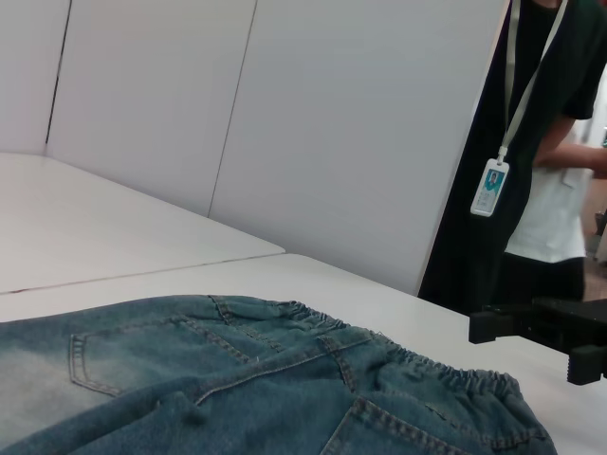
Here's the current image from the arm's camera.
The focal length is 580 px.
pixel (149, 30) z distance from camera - 99.6 cm
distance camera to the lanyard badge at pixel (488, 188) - 87.6 cm
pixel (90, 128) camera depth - 106.0 cm
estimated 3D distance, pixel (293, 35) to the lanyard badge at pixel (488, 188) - 37.8 cm
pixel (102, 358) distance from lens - 38.8 cm
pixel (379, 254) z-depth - 85.8 cm
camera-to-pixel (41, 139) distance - 108.9 cm
